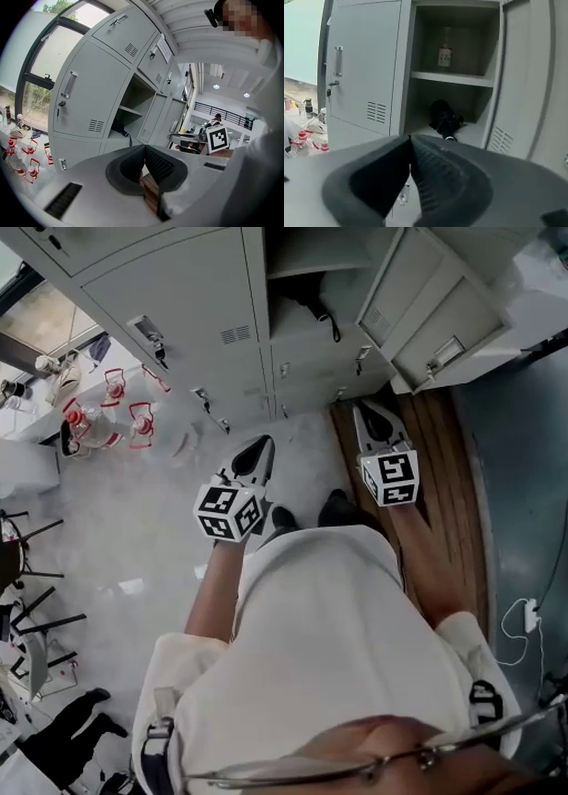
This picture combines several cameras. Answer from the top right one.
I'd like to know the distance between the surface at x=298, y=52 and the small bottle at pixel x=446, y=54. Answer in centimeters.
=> 220.4 cm
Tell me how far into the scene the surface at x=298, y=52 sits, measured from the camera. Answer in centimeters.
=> 140.6 cm
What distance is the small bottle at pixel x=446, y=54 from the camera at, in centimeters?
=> 55.1 cm
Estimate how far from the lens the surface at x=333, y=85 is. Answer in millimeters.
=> 435 mm
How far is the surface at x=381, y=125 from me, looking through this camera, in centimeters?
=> 44.0 cm
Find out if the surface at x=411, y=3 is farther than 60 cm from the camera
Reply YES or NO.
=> NO
